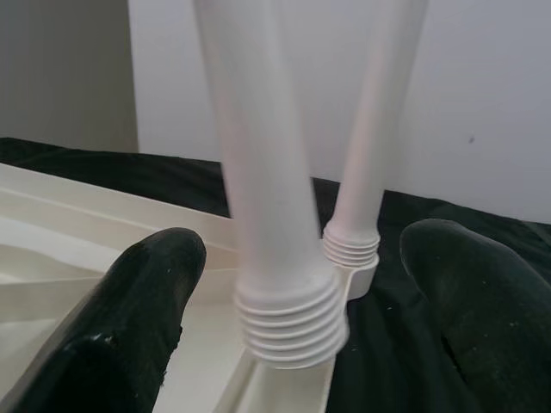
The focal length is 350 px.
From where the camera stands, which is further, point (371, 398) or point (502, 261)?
point (371, 398)

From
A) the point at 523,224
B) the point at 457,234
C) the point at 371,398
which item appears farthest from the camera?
the point at 523,224

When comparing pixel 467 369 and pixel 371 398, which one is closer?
pixel 467 369

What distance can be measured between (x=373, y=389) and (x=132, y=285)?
0.686 feet

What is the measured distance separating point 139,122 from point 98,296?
0.60m

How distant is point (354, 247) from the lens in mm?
269

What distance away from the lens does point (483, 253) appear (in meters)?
0.07

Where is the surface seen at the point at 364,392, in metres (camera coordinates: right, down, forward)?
(0.058, 0.123, 0.220)

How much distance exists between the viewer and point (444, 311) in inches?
3.15

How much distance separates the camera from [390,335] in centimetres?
27.1

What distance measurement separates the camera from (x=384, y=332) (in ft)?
0.90

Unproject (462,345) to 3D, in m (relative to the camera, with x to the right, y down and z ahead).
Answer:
(0.040, 0.030, 0.072)

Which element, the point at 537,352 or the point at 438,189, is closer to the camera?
the point at 537,352

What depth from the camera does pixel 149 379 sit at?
64 mm

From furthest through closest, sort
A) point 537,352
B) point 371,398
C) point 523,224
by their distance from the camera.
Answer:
point 523,224 → point 371,398 → point 537,352

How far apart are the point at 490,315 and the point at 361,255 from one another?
206mm

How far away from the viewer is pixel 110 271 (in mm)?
74

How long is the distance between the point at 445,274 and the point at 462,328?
12mm

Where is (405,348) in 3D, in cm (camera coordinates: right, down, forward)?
(9.8, 11.0, 25.7)

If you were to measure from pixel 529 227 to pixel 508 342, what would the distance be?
0.50 metres

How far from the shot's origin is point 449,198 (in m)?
0.49

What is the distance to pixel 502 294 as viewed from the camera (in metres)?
0.06
